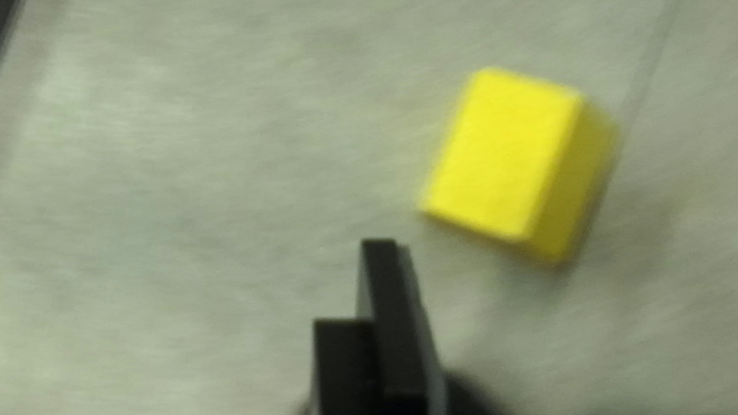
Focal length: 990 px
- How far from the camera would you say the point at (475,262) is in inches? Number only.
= 11.5
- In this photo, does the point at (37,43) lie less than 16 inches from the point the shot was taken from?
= Yes
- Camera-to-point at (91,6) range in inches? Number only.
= 10.4
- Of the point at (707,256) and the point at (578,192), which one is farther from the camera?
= point at (707,256)
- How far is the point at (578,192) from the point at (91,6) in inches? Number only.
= 5.4
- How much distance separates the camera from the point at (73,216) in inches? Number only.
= 10.3
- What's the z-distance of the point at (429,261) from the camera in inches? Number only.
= 11.4
